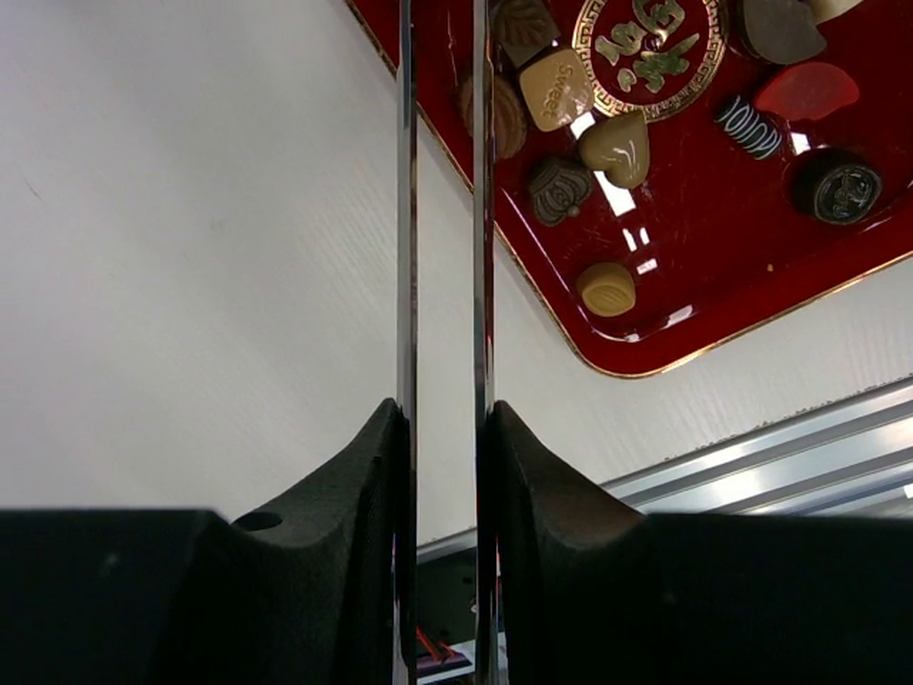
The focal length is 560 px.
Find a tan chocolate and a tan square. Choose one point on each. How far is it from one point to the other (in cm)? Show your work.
Tan chocolate: pixel (614, 149), depth: about 21.3 cm
Tan square: pixel (557, 86), depth: about 20.2 cm
Gap in the image plane: about 3.0 cm
Depth gap = 21.3 - 20.2 = 1.1 cm
Distance = sqrt(gap in the image plane^2 + depth gap^2) = sqrt(3.0^2 + 1.1^2) = 3.2 cm
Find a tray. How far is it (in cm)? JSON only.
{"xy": [711, 239], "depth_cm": 23.7}
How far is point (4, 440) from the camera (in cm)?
33.4
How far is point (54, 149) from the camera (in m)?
0.243
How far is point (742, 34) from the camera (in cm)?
19.1
